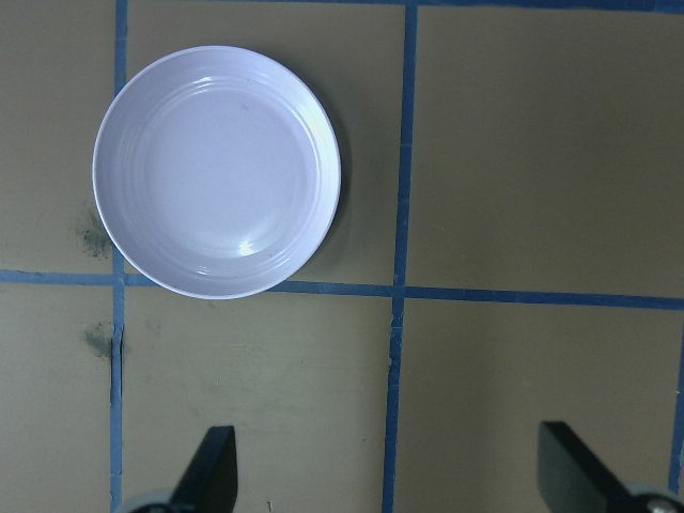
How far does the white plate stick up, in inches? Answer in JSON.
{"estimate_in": 0.9}
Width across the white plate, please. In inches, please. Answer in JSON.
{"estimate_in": 7.8}
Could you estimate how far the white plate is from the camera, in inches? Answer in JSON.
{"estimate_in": 16.3}
